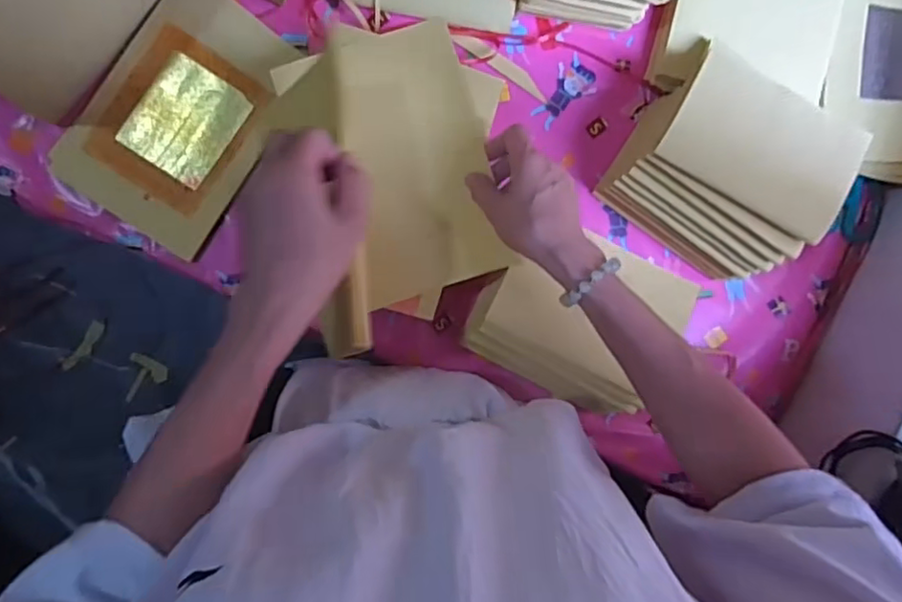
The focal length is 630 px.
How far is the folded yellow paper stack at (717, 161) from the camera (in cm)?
59.3
